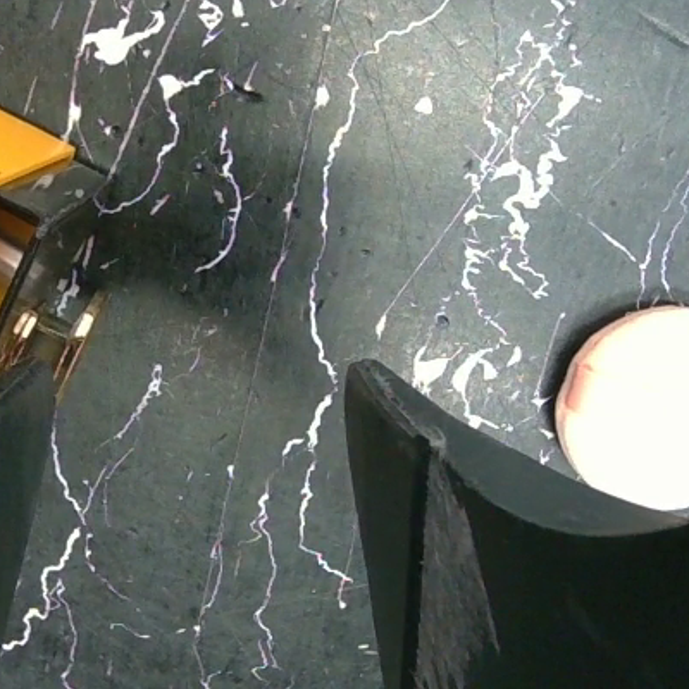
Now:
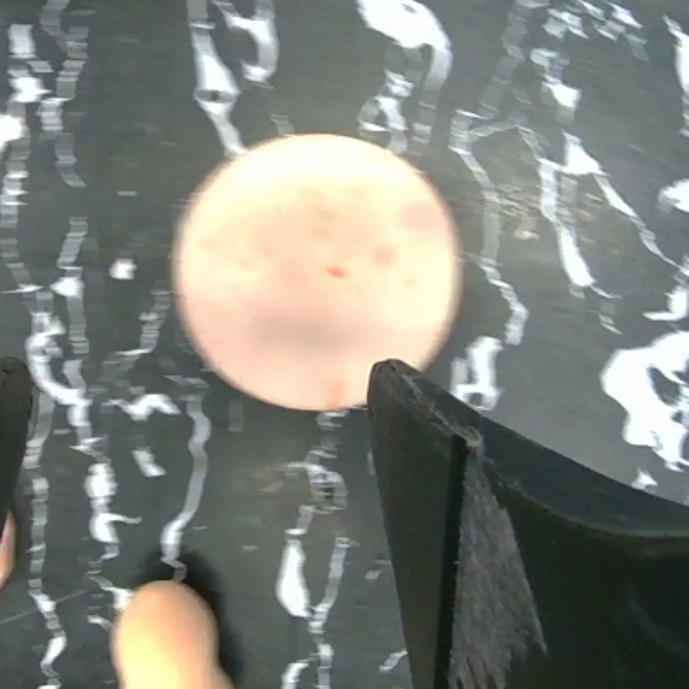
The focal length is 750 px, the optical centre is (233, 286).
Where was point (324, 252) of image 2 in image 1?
out of view
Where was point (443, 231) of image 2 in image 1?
out of view
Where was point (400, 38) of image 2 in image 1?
out of view
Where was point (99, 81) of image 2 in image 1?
out of view
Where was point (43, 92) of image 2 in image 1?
out of view
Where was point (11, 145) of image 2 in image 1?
out of view
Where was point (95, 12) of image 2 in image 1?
out of view
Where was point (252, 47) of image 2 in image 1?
out of view
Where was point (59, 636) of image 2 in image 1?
out of view
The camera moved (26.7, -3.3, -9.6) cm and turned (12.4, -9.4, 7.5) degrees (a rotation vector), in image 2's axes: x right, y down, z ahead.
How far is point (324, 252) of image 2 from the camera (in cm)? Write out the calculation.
In image 1: out of view, so can't triangulate
Estimated depth ≈ 23.0 cm
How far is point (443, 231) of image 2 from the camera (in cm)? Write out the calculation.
In image 1: out of view, so can't triangulate
Estimated depth ≈ 22.3 cm
